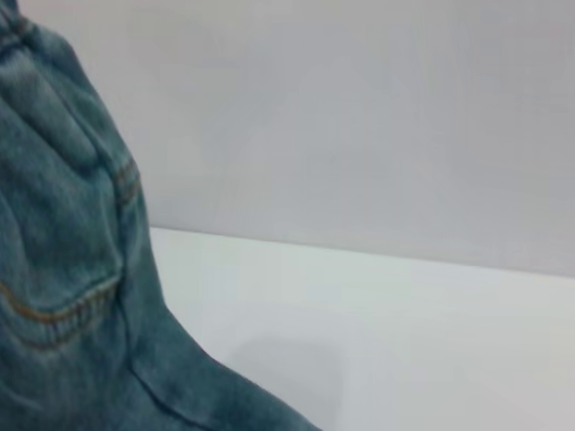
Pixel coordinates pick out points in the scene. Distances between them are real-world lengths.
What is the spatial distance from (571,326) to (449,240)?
83 millimetres

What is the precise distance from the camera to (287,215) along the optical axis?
1.422 ft

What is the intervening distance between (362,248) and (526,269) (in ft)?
0.323

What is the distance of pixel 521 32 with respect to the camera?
0.307 metres

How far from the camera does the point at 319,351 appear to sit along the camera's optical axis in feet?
1.134

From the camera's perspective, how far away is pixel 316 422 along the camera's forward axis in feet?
0.997

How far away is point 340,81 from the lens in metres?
0.360

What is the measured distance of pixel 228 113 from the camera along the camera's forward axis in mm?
405

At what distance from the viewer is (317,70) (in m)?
0.361

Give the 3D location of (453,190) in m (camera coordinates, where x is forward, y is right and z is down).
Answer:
(0.369, 0.093, -0.014)

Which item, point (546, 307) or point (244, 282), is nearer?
point (546, 307)

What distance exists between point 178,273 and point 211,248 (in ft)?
0.106

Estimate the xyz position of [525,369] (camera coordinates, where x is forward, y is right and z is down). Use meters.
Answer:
(0.310, 0.111, 0.072)

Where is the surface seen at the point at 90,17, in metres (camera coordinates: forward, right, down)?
(0.408, -0.122, -0.122)

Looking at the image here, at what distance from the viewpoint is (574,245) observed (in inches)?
14.03

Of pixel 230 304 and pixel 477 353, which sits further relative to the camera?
pixel 230 304

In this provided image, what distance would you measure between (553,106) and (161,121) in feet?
0.782

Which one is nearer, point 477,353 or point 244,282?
point 477,353

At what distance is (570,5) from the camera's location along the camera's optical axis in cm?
29.3

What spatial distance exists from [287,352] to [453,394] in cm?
8.9

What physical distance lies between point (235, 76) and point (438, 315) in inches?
7.03
